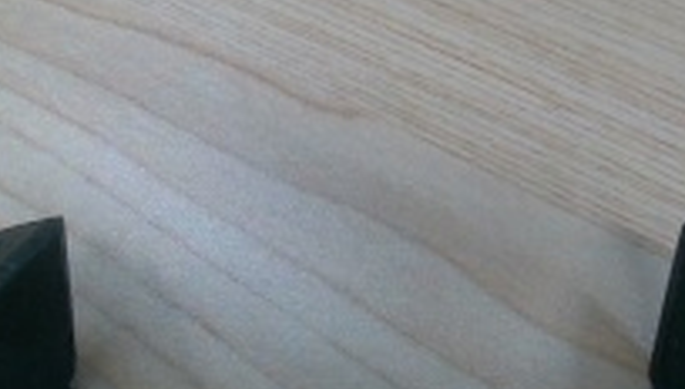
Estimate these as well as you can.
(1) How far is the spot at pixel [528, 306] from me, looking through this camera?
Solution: It's 10.6cm away.
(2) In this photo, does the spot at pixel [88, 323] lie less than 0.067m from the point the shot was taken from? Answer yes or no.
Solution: no
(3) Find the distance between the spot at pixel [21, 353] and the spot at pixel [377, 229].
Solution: It's about 5.5cm.
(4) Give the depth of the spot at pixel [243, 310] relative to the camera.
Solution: That's 10.3cm.
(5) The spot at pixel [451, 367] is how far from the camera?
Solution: Roughly 10.1cm from the viewpoint.
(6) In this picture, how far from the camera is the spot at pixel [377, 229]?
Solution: 11.1cm.
